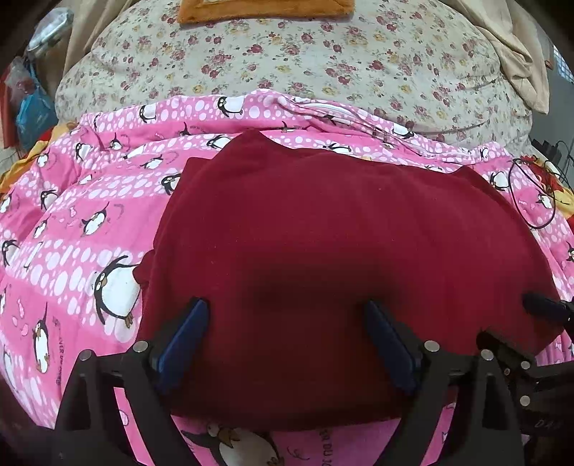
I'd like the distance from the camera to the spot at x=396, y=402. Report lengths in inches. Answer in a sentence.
The distance from the camera to the spot at x=396, y=402 is 2.9 inches.
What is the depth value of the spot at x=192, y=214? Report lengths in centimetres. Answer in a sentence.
The camera is separated from the spot at x=192, y=214 by 13.6 centimetres.
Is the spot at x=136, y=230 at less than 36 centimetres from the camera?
yes
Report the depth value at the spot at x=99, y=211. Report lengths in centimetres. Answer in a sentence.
Looking through the camera, the spot at x=99, y=211 is about 18.5 centimetres away.
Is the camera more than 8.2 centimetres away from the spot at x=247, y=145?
yes
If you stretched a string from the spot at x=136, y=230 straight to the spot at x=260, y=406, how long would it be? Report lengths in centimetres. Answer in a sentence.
Taking depth into account, the spot at x=136, y=230 and the spot at x=260, y=406 are 16.7 centimetres apart.
